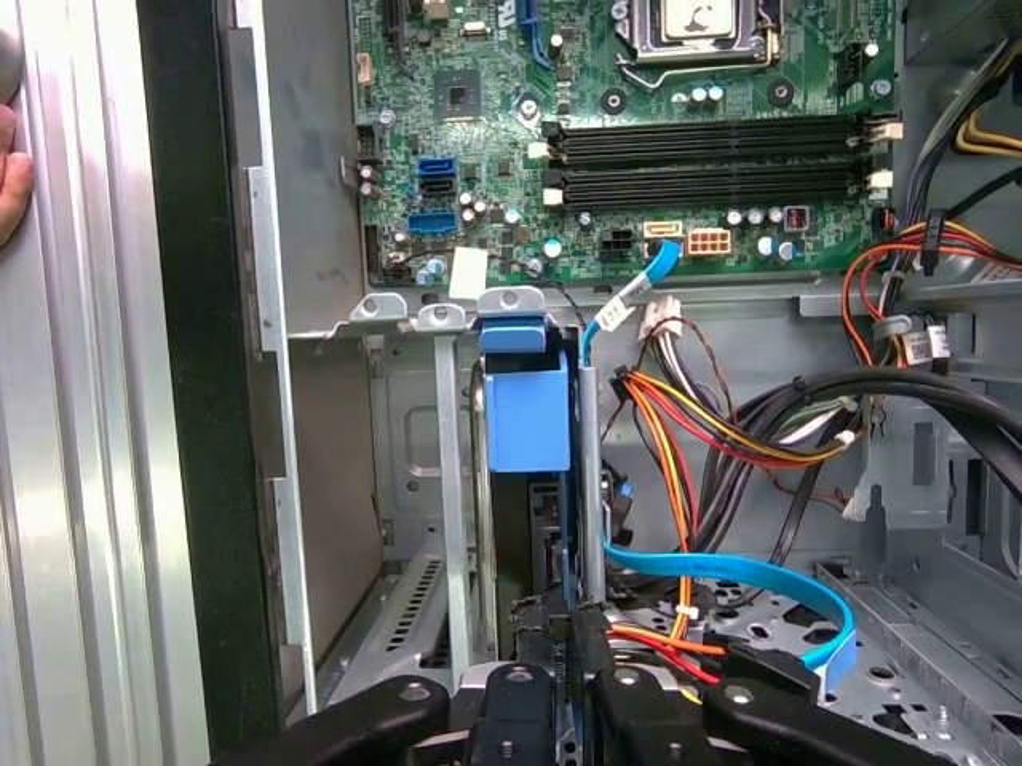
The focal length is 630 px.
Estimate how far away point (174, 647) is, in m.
0.348
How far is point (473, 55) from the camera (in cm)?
29.1
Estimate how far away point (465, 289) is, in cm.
24.6
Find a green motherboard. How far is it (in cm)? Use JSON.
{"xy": [491, 104], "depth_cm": 29.3}
